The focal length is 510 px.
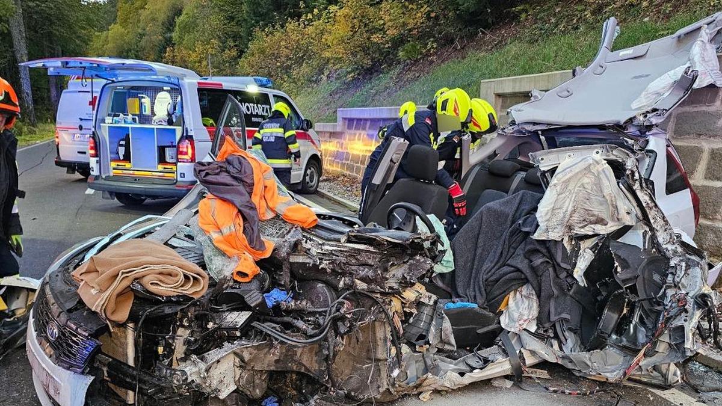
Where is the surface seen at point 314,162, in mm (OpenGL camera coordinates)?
(-971, 852, -10609)

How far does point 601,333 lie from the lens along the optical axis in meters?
3.14

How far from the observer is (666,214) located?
364 cm

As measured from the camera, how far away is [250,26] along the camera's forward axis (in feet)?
89.2

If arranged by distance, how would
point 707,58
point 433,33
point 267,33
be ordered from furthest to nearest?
point 267,33 → point 433,33 → point 707,58

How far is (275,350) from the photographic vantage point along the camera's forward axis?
257cm

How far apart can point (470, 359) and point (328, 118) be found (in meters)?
12.4

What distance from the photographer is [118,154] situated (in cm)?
768

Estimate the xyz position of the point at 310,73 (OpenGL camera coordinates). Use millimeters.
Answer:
(-2038, 5185, -20422)

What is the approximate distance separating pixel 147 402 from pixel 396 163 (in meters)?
2.60

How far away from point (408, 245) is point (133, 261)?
142 centimetres

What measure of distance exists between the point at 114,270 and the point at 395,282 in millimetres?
1449

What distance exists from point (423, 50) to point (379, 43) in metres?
2.14

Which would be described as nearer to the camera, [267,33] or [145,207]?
[145,207]

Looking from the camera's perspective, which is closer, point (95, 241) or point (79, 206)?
point (95, 241)

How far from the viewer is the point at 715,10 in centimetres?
649

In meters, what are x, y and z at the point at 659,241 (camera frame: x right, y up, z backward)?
(1.85, -0.24, -3.16)

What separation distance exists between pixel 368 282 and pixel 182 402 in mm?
1108

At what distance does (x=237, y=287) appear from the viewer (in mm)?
2691

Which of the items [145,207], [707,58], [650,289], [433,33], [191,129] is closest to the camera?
[650,289]

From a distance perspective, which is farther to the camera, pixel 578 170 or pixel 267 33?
pixel 267 33

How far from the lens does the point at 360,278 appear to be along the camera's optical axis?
2830 millimetres

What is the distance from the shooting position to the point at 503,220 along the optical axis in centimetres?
364
